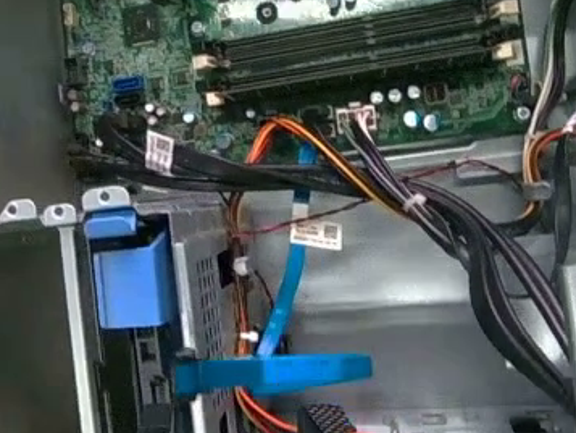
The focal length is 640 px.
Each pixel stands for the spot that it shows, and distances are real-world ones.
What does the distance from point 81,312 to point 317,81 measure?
0.17 meters

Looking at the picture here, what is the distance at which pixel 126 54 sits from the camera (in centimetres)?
35.6

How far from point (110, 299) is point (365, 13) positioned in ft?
0.67

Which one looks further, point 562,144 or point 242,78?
point 242,78

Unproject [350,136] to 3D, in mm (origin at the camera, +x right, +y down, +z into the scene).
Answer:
(29, -38, 305)

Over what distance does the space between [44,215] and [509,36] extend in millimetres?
228

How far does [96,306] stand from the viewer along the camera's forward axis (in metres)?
0.22

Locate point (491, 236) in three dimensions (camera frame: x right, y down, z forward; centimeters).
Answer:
(8.0, 0.8, 27.0)

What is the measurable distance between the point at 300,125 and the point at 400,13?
0.271 feet

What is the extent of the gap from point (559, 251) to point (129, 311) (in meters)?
0.17

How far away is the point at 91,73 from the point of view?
360 millimetres

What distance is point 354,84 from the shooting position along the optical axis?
13.15 inches

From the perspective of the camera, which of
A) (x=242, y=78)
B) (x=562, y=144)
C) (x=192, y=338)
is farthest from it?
(x=242, y=78)

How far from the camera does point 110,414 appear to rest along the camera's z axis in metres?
0.22

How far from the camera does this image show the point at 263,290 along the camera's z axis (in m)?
0.33

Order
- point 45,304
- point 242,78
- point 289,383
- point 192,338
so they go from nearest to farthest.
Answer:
point 289,383, point 192,338, point 45,304, point 242,78

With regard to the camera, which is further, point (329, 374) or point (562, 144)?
point (562, 144)

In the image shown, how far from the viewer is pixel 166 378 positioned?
0.724 ft

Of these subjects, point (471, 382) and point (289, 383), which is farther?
point (471, 382)

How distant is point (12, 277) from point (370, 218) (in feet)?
0.62

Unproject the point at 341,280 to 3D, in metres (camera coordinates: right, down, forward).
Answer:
(0.028, 0.035, 0.363)

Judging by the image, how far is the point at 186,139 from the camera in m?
0.35

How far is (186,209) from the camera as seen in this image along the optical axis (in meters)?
0.25
